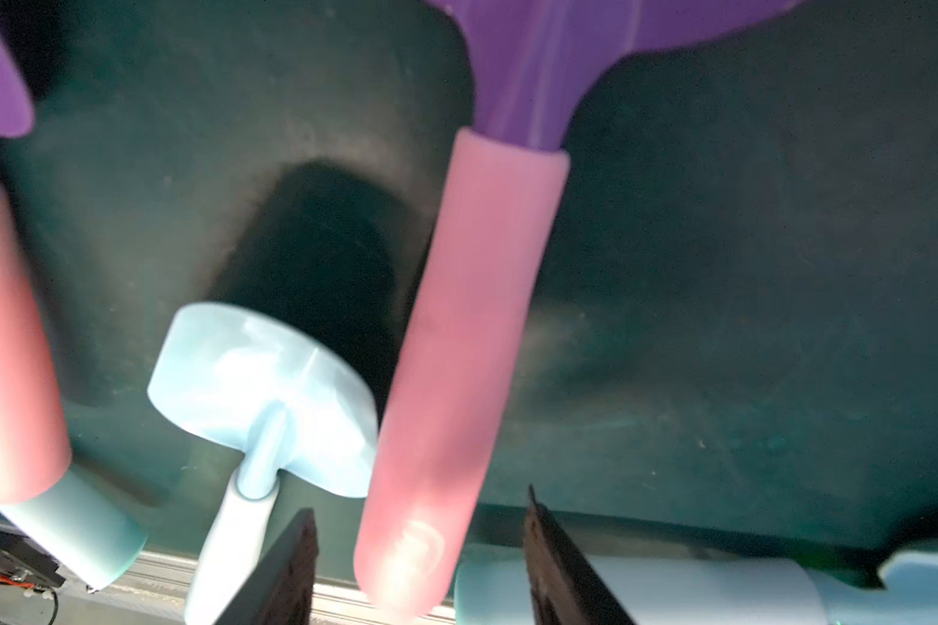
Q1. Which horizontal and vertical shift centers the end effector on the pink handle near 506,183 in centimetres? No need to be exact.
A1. Translate 1 cm right and 8 cm up.

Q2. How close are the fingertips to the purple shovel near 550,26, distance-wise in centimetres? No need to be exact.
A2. Around 10 cm to the purple shovel near 550,26.

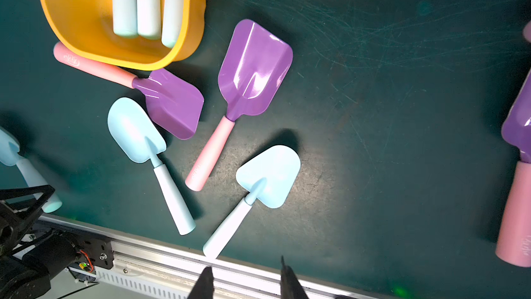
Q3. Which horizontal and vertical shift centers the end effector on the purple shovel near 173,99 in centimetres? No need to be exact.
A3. Translate 9 cm left and 3 cm up.

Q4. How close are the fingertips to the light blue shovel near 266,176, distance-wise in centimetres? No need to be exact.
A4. Around 19 cm to the light blue shovel near 266,176.

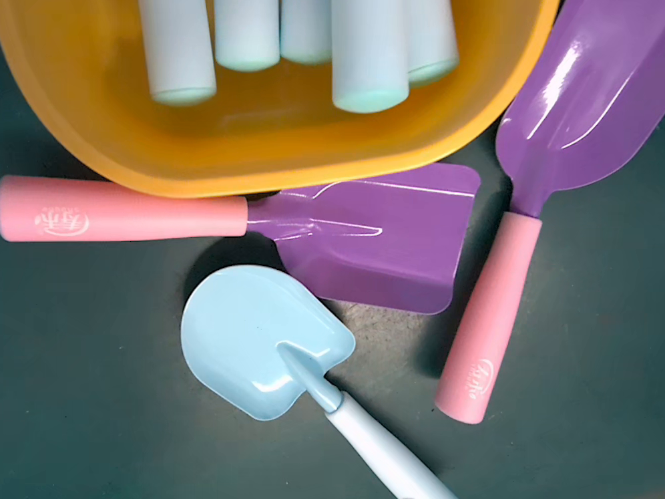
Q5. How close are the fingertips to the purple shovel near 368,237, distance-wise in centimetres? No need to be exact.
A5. Around 14 cm to the purple shovel near 368,237.

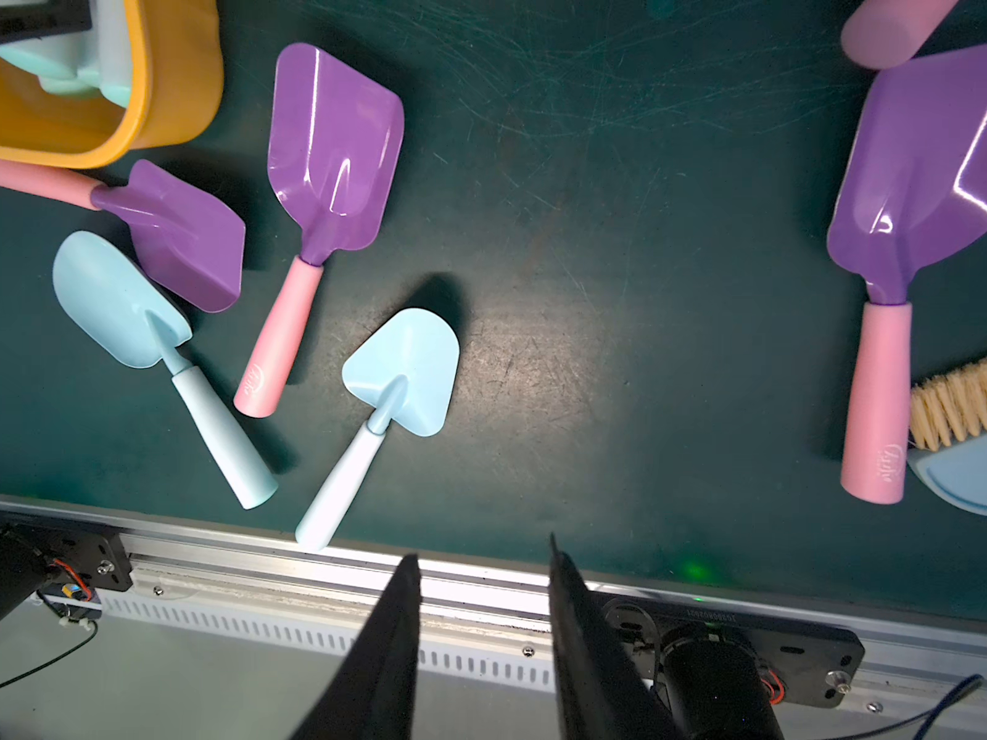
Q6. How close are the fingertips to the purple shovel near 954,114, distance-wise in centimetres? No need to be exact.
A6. Around 26 cm to the purple shovel near 954,114.

